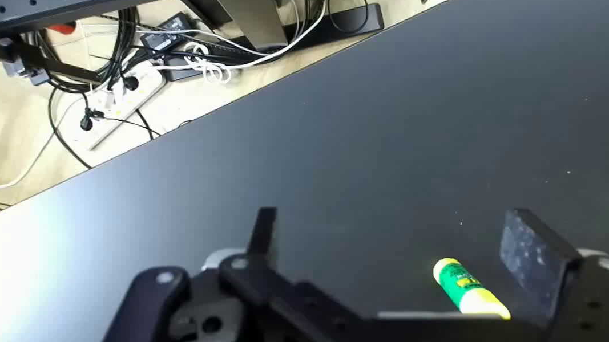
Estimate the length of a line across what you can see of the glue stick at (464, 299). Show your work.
True size ≈ 3.0 cm
Opposite edges: (456, 308), (480, 283)
Size in pixels = √((480 − 456)² + (308 − 283)²) = 35 px
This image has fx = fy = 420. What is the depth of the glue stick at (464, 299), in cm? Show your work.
Distance = focal length × true size ÷ size in pixels = 420 × 3.0 ÷ 35 = 36.0 cm
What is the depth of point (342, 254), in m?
0.443
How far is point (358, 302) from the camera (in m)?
0.450
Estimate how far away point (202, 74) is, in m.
1.366
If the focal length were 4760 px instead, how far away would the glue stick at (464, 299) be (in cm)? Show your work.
Distance = focal length × true size ÷ size in pixels = 4760 × 3.0 ÷ 35 = 408.0 cm
